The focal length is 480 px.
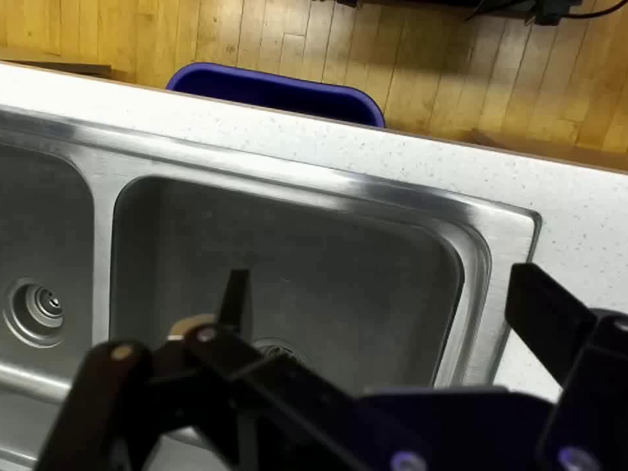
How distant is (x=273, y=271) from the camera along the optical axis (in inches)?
23.79

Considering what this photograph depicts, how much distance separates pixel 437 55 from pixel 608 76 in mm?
382

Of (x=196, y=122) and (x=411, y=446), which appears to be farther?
(x=196, y=122)

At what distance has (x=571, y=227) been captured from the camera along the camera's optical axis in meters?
0.422

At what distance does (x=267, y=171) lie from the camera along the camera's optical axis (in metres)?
0.443

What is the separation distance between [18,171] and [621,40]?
1233mm

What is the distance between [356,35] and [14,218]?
899 millimetres

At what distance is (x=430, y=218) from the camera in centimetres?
43.5

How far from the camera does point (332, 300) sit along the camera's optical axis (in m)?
0.601

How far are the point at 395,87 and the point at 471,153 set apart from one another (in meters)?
0.866

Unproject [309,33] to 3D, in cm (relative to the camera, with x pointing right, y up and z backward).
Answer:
(-1.2, 51.3, -122.2)

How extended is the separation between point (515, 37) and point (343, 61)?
0.400 metres

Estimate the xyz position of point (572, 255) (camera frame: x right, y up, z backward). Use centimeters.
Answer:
(22.3, -1.7, -42.8)

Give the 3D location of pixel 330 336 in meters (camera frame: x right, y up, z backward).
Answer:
(0.020, -0.130, -0.616)

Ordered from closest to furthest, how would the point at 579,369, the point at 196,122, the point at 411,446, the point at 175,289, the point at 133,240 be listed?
the point at 411,446
the point at 579,369
the point at 196,122
the point at 133,240
the point at 175,289

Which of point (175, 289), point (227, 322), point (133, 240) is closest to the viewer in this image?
point (227, 322)

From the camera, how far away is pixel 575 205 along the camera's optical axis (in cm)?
41.7

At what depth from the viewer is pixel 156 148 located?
45.2cm

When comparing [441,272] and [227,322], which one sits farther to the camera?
[441,272]

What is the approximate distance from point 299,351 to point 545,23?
0.908 m

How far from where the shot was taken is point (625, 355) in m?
0.106

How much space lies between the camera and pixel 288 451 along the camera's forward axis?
8.7 centimetres

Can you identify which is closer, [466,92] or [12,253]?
[12,253]
